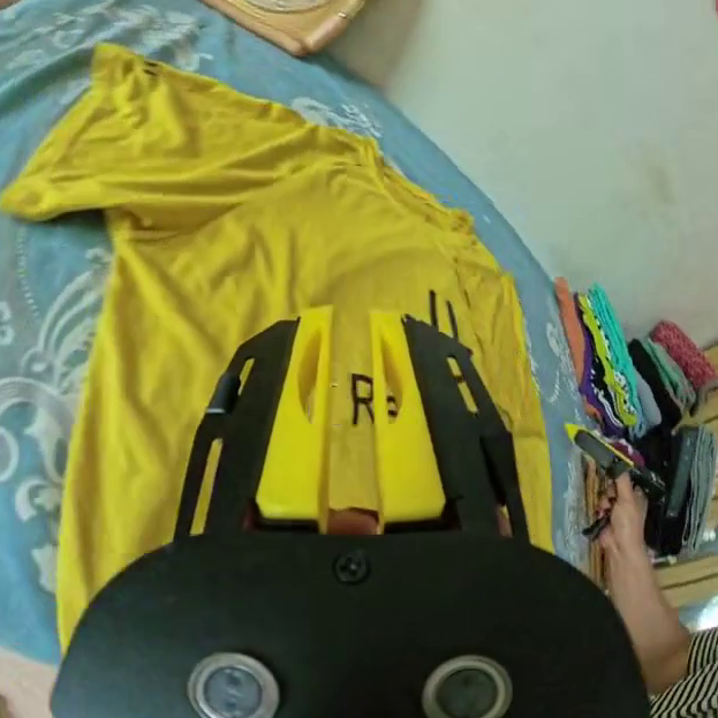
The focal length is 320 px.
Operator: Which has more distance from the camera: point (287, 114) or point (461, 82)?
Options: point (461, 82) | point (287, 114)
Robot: point (461, 82)
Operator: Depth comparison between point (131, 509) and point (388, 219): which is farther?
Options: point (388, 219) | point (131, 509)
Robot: point (388, 219)
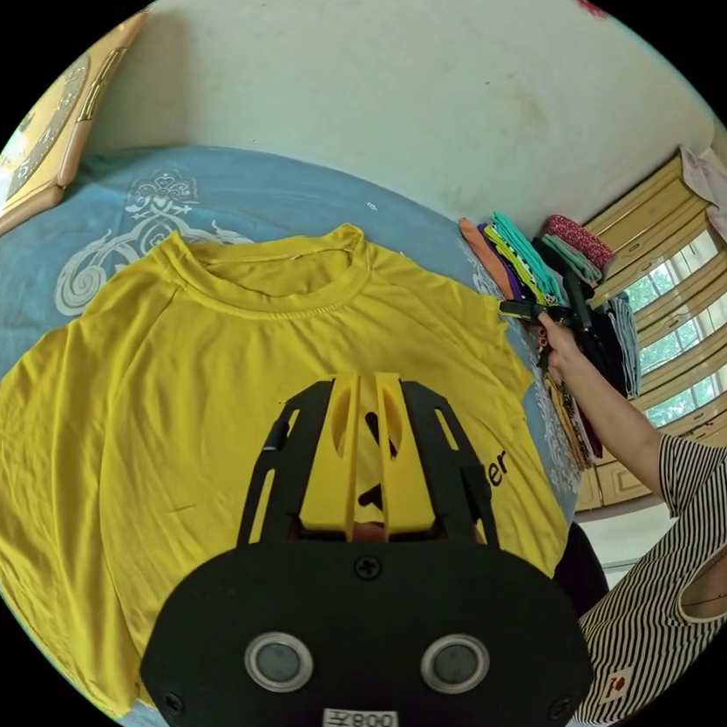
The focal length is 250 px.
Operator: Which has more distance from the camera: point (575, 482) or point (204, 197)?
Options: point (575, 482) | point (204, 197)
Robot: point (575, 482)
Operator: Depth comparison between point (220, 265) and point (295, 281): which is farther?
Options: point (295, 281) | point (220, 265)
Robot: point (295, 281)
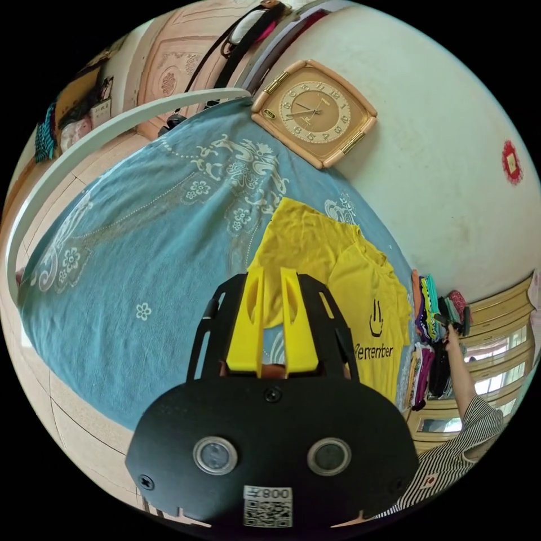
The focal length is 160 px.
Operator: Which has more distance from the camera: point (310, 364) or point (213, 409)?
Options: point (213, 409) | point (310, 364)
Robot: point (310, 364)
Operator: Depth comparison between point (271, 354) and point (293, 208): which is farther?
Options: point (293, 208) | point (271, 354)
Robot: point (293, 208)
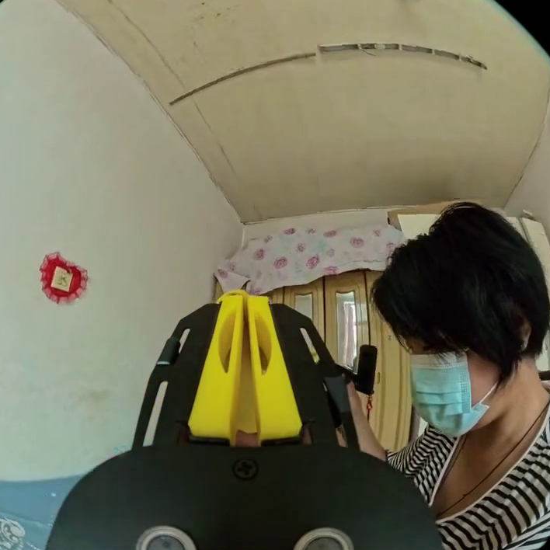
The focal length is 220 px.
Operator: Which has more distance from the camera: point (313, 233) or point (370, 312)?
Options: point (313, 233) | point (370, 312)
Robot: point (313, 233)
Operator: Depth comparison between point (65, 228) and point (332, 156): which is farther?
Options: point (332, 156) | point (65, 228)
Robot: point (332, 156)
